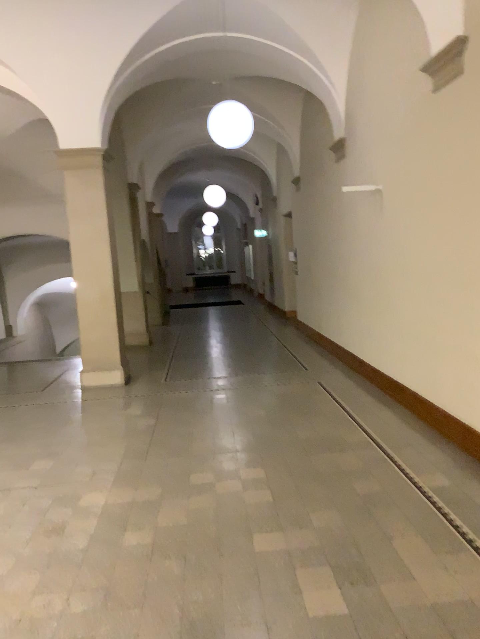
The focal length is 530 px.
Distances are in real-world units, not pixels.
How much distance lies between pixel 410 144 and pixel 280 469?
3.11 metres

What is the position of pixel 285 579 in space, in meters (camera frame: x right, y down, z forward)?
(0.24, 1.41, 2.80)

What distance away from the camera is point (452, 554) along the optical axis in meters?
2.94

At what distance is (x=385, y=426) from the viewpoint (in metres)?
4.91

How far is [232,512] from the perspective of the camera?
3549 mm

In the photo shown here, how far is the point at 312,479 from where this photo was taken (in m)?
3.96

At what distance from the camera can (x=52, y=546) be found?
3230 mm

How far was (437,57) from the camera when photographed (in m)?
4.11

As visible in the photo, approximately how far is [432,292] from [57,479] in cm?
355

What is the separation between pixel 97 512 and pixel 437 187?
3718mm

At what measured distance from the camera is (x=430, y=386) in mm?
4906

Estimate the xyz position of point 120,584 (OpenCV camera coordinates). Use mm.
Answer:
(-636, 1454, 2832)

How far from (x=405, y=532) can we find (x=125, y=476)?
84.9 inches

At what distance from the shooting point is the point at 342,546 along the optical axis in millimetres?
3059

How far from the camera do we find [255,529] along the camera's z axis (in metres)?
3.31

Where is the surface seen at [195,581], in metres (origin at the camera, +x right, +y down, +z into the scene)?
(-0.23, 1.43, 2.82)
